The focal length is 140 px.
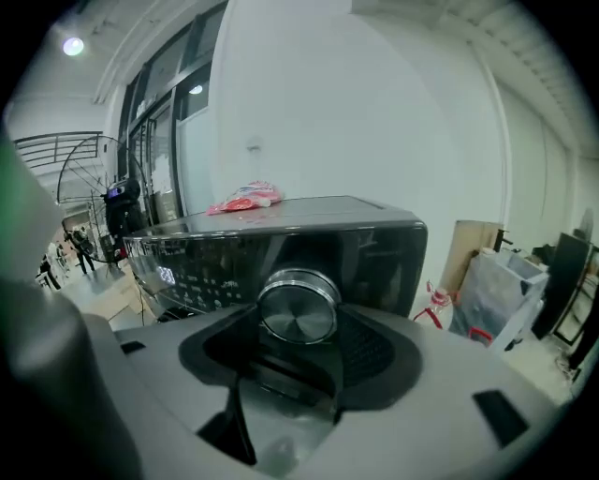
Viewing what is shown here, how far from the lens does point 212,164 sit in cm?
85.4

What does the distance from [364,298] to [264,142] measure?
936 mm

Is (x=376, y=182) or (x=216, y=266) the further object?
(x=376, y=182)

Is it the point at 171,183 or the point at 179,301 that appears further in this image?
the point at 171,183

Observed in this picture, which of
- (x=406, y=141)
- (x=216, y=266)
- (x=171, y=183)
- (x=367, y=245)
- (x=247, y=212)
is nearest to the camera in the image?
(x=367, y=245)

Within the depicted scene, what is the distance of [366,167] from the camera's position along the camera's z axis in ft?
2.213

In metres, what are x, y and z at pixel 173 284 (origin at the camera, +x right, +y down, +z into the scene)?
(-0.159, 0.062, 0.137)

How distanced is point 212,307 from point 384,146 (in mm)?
921

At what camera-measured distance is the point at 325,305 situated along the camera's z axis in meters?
0.082

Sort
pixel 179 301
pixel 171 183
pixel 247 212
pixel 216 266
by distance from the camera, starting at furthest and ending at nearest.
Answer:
pixel 171 183 → pixel 247 212 → pixel 179 301 → pixel 216 266

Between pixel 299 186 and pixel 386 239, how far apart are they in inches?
30.18

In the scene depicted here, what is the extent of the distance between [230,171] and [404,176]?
3.554 ft

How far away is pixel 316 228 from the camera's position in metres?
0.092

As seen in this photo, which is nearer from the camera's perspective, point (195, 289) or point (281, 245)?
point (281, 245)

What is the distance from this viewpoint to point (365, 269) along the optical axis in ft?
0.294

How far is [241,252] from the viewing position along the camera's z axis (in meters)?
0.109

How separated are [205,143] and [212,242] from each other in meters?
1.663

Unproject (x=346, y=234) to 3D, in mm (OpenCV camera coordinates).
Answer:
(31, 0, 88)

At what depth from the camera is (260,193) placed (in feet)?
1.147

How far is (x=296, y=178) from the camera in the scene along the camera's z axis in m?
0.783

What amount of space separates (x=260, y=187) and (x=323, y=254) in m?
0.361

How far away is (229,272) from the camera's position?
11.3 cm

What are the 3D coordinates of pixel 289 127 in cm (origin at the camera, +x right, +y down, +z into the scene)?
(-5.4, -62.0, 69.5)
